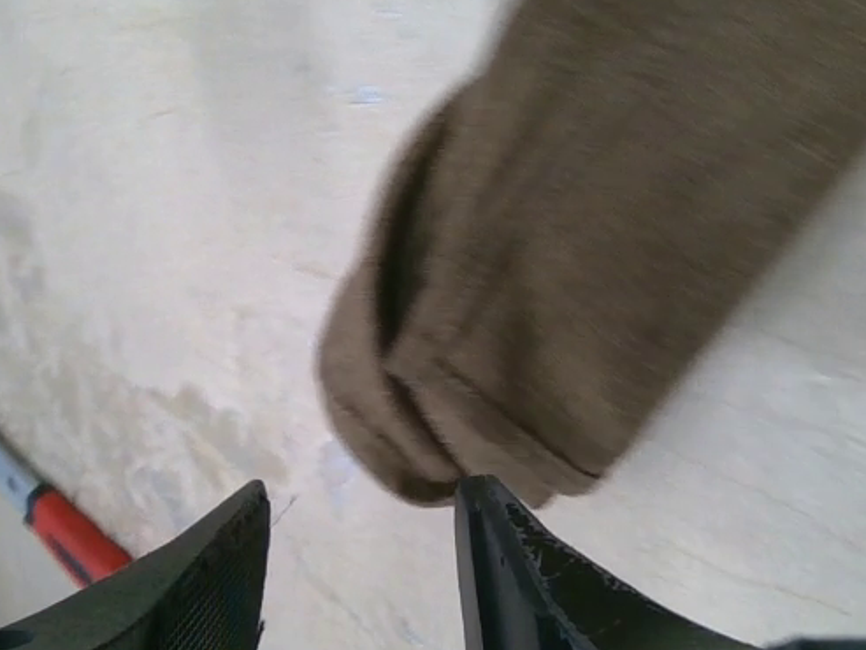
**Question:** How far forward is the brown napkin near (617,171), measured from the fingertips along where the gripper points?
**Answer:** Measured along the approach axis, the fingertips are short of the brown napkin near (617,171) by 56 mm.

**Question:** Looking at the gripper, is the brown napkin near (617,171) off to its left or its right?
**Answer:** Compared with the jaws, the brown napkin near (617,171) is off to the right.

